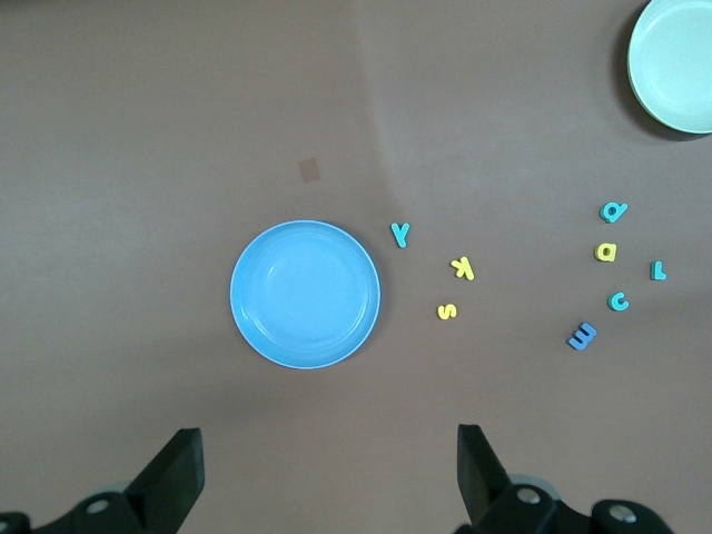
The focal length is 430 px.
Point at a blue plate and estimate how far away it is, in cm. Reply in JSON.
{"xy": [305, 294], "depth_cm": 58.7}
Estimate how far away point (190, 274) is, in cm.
58.8
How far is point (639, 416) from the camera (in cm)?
61.0
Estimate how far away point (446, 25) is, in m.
0.564
